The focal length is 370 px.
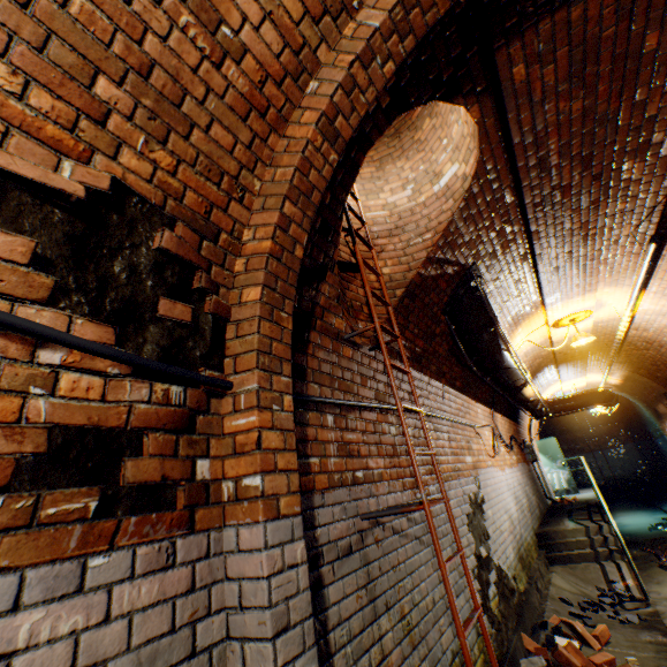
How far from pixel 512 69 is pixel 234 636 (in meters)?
3.57

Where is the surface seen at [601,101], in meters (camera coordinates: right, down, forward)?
(2.13, -1.85, 2.95)

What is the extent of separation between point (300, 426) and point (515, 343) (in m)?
7.01

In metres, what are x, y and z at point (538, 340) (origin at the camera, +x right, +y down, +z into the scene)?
(4.73, 0.15, 8.69)

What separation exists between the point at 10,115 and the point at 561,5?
2980 mm

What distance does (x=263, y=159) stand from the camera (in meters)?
2.01

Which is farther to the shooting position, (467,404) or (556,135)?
(467,404)

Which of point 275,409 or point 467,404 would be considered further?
point 467,404

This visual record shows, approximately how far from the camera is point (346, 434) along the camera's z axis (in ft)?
8.74

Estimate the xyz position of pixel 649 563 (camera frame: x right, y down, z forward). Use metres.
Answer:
(6.63, 4.83, 8.11)

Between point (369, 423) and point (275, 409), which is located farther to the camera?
point (369, 423)

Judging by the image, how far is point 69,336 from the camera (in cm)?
117

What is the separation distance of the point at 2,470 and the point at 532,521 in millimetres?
9967

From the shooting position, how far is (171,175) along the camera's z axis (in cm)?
162

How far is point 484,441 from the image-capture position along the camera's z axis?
22.5 ft

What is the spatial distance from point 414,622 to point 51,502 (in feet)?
8.37

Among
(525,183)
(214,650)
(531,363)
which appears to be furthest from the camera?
(531,363)

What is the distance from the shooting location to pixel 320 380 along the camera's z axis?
2.56 m

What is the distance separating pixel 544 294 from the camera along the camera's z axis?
622 centimetres

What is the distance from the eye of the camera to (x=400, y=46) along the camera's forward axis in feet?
6.62

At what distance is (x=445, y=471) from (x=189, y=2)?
4554mm

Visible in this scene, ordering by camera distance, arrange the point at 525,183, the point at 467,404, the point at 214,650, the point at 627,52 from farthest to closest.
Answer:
1. the point at 467,404
2. the point at 525,183
3. the point at 627,52
4. the point at 214,650

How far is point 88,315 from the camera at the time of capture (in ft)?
4.24
